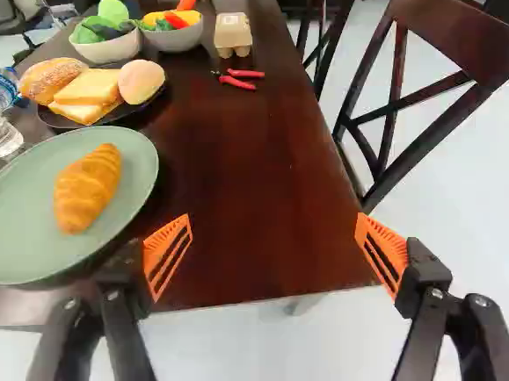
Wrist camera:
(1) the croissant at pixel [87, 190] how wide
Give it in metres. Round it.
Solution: About 0.07 m, judging by the image.
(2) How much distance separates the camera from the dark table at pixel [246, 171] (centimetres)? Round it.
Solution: Somewhere near 32 cm.
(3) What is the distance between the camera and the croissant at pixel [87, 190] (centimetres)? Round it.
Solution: I'd say 26 cm.
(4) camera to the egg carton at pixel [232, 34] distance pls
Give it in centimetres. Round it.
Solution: 49 cm or so.
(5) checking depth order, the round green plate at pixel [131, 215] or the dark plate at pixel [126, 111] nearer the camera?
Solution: The round green plate sits closer.
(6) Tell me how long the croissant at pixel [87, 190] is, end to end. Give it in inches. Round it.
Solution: Estimated 5 in.
